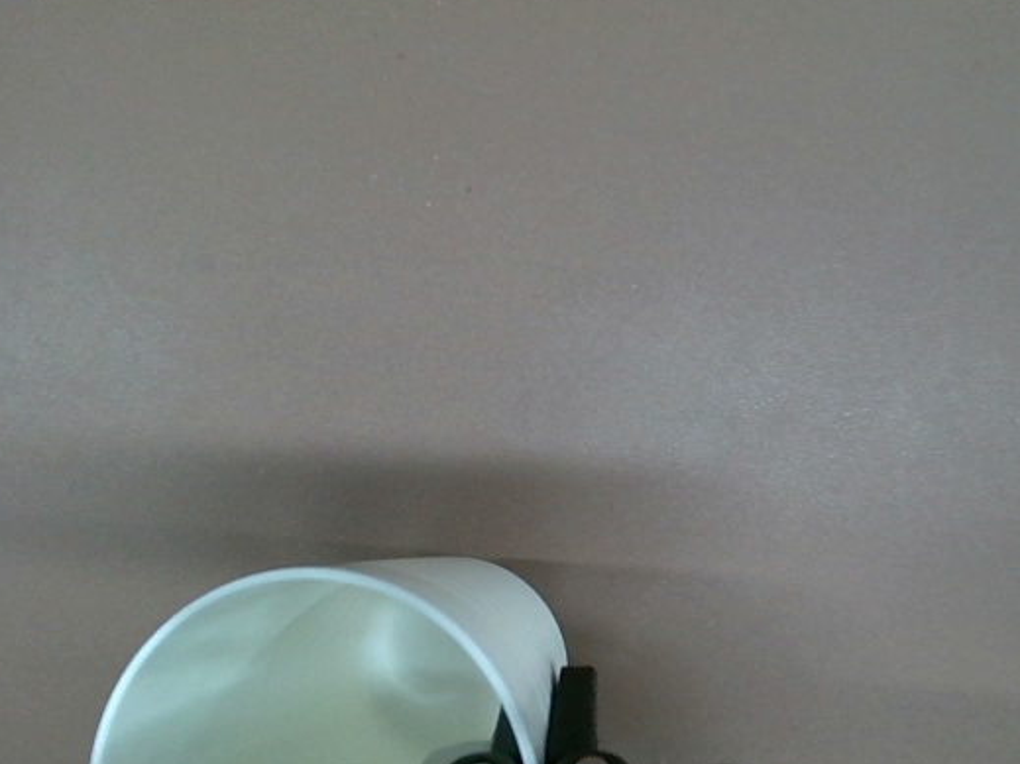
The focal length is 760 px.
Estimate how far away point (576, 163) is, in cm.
20.5
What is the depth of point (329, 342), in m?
0.20
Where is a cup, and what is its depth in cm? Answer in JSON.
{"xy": [382, 670], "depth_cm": 20.5}
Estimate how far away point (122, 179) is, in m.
0.21
